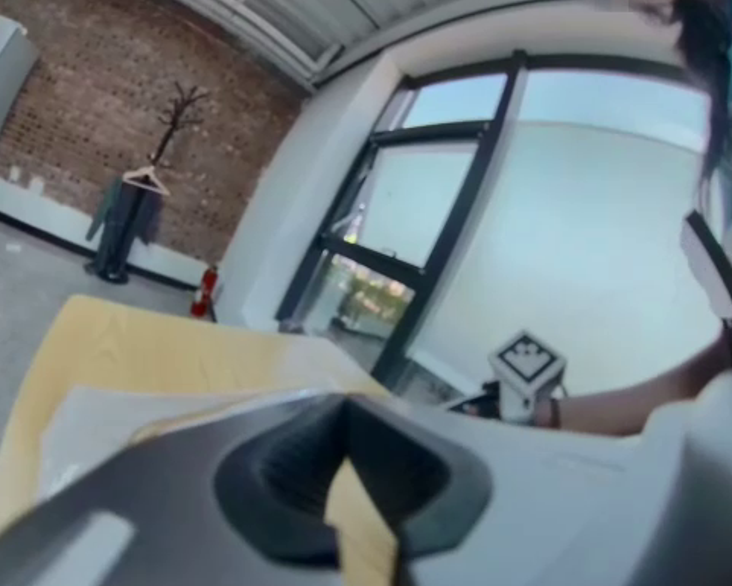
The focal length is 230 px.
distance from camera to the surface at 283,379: 38.3 centimetres
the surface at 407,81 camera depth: 147.5 centimetres
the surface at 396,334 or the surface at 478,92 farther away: the surface at 478,92
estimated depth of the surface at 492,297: 88.4 centimetres
